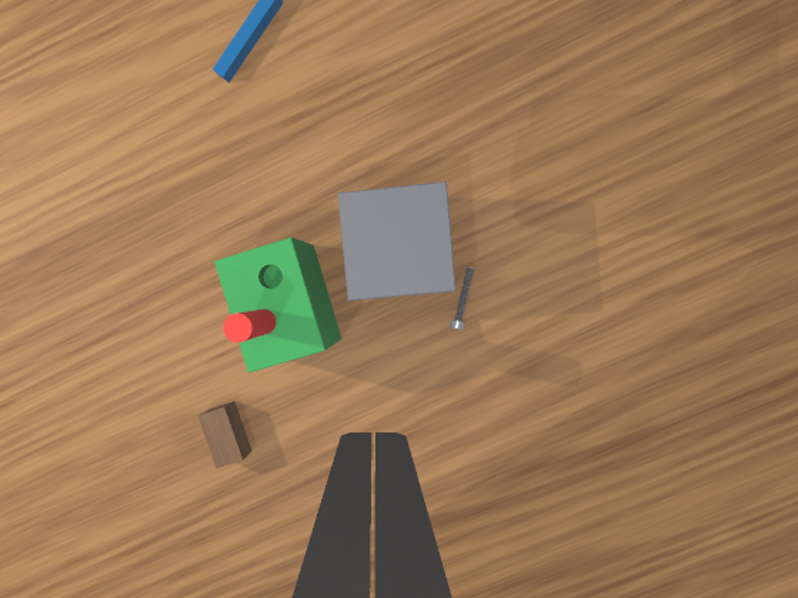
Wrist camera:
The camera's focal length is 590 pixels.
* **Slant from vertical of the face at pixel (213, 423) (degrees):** 90 degrees
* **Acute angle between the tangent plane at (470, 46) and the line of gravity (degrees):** 90 degrees
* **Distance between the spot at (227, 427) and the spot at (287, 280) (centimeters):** 11 centimetres
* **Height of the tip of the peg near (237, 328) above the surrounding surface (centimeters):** 5 centimetres
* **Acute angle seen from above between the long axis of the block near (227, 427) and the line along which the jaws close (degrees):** 71 degrees
